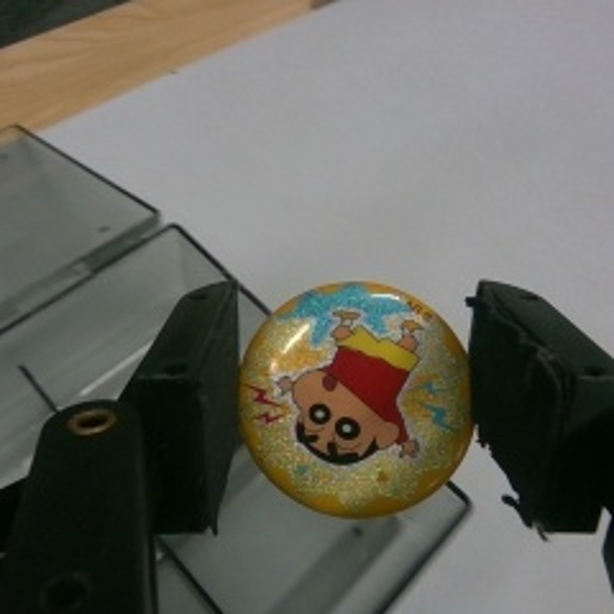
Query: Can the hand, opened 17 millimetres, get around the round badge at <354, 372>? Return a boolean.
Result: False
